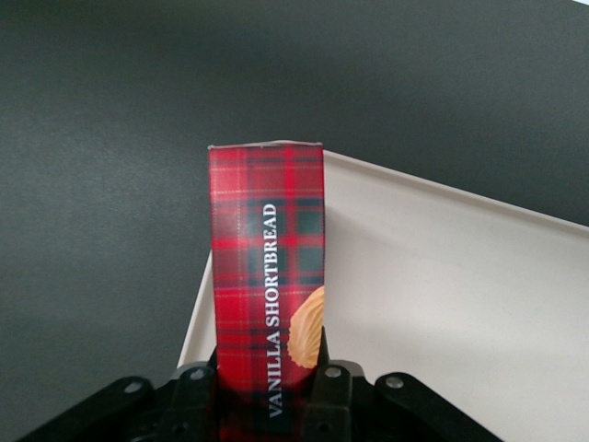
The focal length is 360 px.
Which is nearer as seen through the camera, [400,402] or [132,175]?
[400,402]

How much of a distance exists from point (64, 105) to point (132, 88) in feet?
0.146

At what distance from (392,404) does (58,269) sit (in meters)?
0.219

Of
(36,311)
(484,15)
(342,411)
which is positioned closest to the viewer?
(342,411)

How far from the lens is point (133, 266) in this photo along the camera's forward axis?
0.230m

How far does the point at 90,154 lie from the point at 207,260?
10.4 centimetres

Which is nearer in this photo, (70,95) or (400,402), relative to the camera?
(400,402)

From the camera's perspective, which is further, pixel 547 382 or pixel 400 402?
pixel 547 382

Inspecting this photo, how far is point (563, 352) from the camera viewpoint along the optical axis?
0.250 metres

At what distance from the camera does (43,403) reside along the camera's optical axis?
0.711ft

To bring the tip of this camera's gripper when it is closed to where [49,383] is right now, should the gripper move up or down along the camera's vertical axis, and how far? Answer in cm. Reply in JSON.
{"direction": "down", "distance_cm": 4.4}

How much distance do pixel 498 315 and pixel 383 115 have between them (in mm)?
163

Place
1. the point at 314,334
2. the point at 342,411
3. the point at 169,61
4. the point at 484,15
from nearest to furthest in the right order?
the point at 342,411, the point at 314,334, the point at 169,61, the point at 484,15

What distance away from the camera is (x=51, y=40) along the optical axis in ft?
0.783

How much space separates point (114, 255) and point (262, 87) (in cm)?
15.1

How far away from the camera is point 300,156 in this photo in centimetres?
11.7

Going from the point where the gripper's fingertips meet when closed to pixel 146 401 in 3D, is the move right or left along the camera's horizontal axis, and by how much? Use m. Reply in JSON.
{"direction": "left", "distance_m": 0.033}

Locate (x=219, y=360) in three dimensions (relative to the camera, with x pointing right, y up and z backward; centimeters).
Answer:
(-2.6, -4.5, -12.0)

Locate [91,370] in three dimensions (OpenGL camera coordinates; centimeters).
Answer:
(-12.8, -9.0, -22.1)

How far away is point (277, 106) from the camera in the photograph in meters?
0.250

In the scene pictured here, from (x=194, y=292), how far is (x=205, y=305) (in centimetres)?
1.2

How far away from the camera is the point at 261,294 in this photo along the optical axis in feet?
0.394

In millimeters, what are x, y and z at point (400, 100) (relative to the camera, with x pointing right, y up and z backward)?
(76, 91, -260)

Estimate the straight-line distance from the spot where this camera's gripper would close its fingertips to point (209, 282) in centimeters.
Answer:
8.2

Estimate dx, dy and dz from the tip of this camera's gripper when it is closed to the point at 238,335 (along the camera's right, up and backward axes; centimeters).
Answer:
(-0.8, 1.5, 4.4)

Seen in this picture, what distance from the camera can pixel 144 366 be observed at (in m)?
0.225

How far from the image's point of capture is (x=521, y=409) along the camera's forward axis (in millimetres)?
243
